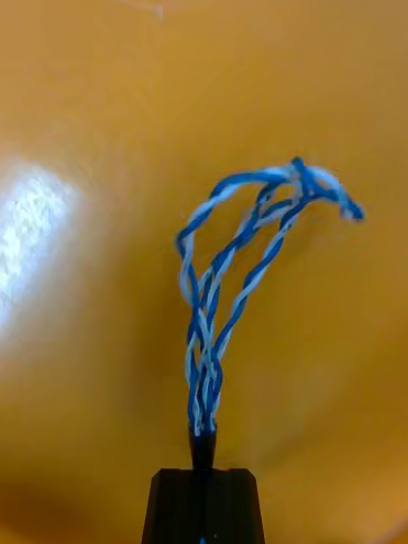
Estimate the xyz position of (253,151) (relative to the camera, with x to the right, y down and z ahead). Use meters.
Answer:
(0.009, -0.022, 0.078)

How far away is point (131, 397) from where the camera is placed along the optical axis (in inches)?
4.02

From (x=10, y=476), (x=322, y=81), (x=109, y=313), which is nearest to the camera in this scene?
(x=322, y=81)

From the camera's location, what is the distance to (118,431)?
0.107 meters

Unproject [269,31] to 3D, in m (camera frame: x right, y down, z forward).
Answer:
(0.011, -0.039, 0.070)

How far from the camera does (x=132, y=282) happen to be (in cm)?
8.9

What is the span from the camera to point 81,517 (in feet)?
0.398

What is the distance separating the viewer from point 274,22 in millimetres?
69

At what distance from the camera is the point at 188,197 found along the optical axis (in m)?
0.082

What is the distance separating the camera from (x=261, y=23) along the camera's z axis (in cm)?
6.9

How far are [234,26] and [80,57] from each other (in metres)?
0.026

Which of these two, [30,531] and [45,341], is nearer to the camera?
[45,341]

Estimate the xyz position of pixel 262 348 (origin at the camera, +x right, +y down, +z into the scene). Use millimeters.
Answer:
(13, 17, 96)

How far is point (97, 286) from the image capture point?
0.090 m

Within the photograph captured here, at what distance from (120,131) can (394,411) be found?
87 millimetres

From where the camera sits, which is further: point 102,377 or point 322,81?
point 102,377

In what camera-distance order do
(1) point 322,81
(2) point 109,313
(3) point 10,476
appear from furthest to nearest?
(3) point 10,476
(2) point 109,313
(1) point 322,81

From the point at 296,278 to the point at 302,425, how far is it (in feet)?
0.131

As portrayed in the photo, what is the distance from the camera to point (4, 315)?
9.3 centimetres

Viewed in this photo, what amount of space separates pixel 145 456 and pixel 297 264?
6.4cm

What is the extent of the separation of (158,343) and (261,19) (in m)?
0.065

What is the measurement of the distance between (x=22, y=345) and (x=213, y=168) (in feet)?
0.189

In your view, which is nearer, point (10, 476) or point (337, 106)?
point (337, 106)
